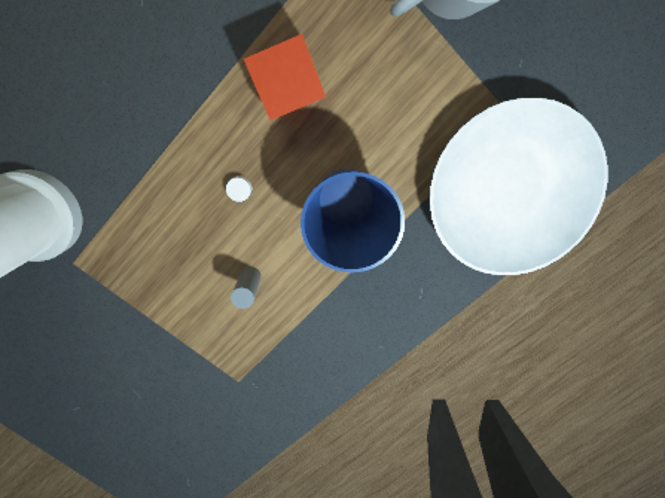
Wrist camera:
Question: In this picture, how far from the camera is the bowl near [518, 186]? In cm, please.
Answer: 45.5 cm.

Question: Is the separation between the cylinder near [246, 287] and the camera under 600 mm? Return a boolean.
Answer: True

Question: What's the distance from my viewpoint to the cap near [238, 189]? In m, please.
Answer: 0.441 m.

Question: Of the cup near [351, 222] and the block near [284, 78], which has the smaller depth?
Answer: The block.

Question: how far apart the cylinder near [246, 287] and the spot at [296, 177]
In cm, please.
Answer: 12.1 cm.

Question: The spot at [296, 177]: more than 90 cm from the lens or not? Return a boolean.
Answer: False

